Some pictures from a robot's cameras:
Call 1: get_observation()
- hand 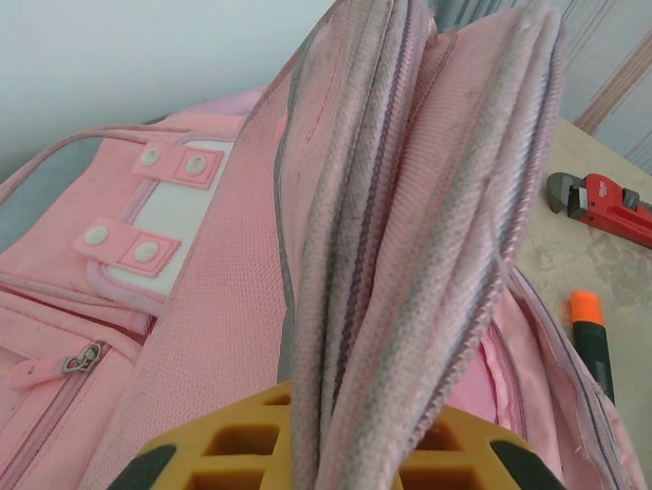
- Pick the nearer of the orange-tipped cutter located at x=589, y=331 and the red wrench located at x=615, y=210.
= orange-tipped cutter
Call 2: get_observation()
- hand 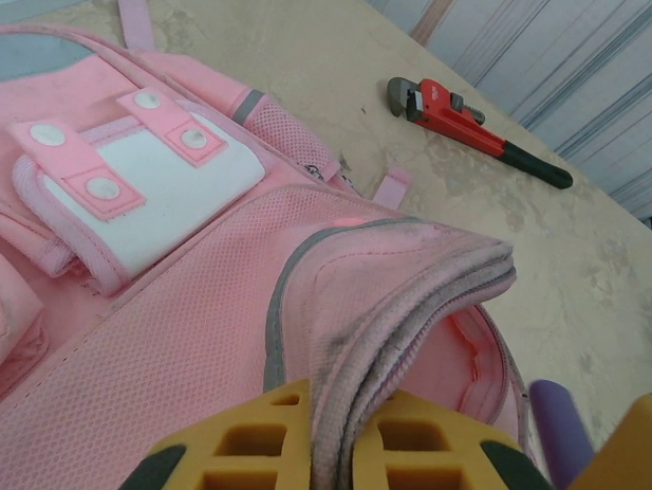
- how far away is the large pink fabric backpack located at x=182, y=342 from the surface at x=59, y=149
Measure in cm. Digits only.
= 10.6
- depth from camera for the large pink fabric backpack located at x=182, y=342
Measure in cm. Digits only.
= 16.3
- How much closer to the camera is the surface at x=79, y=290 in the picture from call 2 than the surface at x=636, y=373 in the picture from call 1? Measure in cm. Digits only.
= 17.3
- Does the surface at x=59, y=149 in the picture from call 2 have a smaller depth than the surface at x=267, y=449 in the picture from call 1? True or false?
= false
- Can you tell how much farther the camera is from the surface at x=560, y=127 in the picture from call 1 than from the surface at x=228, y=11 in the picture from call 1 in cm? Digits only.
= 15.5
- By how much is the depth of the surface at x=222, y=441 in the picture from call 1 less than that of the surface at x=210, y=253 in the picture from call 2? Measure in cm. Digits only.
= 12.5
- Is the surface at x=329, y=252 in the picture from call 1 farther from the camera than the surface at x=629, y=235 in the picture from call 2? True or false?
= false
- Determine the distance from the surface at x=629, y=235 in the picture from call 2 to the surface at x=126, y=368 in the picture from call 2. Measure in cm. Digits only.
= 65.9
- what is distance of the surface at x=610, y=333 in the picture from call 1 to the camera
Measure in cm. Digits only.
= 37.5
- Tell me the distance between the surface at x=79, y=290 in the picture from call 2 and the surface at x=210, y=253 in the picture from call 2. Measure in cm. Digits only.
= 6.0
